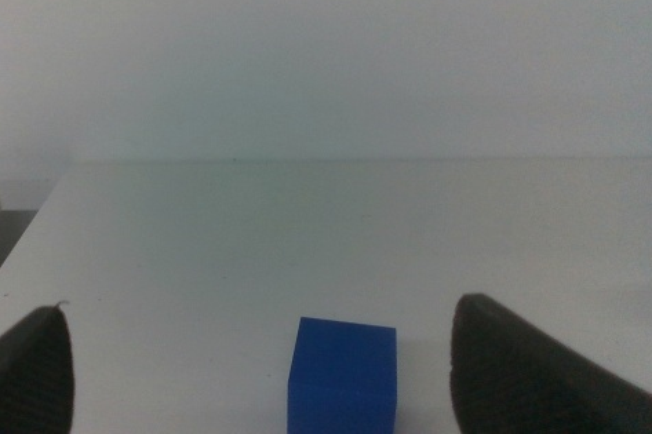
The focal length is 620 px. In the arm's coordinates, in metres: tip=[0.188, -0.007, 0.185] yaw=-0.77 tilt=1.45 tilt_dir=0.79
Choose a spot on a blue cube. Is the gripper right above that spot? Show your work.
Blue cube: pixel (343, 367)
Going straight down, the gripper lands: below the image
Error right in the image ≈ 0.047 m
Error up in the image ≈ 0.132 m
Image right, in the arm's axes = (cos(yaw), sin(yaw)) = (cos(-0.77), sin(-0.77)) = (0.718, -0.696)
Image up, in the arm's axes = (-sin(yaw), cos(yaw)) = (0.696, 0.718)
Move = error right × image right + error up × image up = 0.047 × (0.718, -0.696) + 0.132 × (0.696, 0.718) = (0.126, 0.062) m
Goal = tip + move = (0.188, -0.007) + (0.126, 0.062) = (0.314, 0.055) m
Distance to move = √(0.126² + 0.062²) = 0.140 m
Lined up (within 0.02 m)? 0.140 ≥ 0.02, so no
